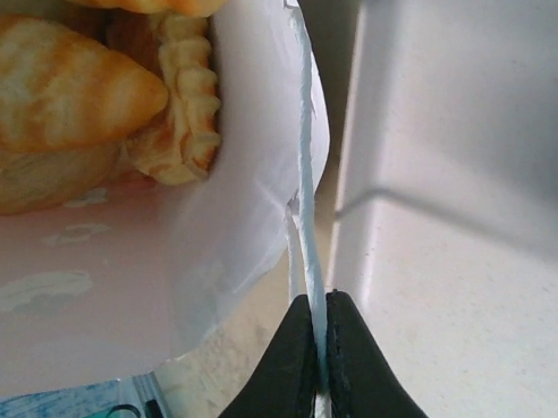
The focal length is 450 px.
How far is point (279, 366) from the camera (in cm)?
6.6
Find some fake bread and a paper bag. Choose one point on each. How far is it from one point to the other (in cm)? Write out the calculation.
Fake bread: at (36, 87), depth: about 18.4 cm
Paper bag: at (100, 287), depth: about 21.0 cm
Offset across the image: about 9.2 cm
Depth offset = 21.0 - 18.4 = 2.6 cm
Straight-line distance = sqrt(offset across the image^2 + depth offset^2) = sqrt(9.2^2 + 2.6^2) = 9.6 cm
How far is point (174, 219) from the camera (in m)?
0.235
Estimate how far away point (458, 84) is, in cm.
11.9
